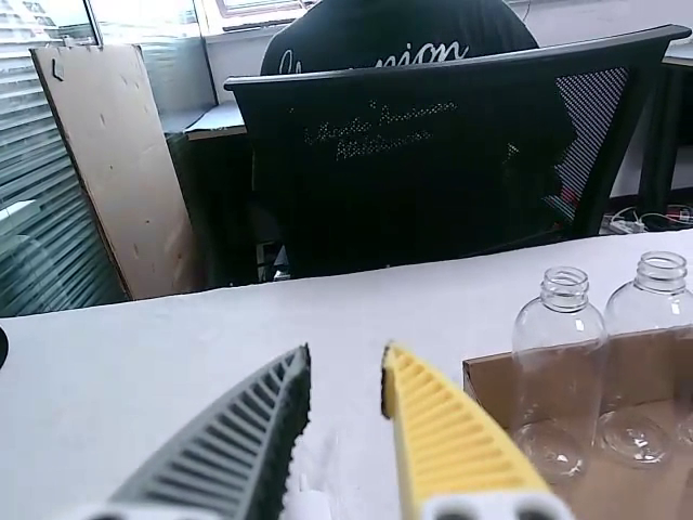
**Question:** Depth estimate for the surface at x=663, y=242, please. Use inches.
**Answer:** 18.1 in

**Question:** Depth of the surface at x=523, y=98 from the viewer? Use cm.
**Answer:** 50.7 cm

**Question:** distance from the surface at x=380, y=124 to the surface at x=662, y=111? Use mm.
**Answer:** 1846 mm

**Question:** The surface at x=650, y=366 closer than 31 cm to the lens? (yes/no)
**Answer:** Yes

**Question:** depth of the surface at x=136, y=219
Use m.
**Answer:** 1.116 m

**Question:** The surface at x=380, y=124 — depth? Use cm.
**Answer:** 52.5 cm

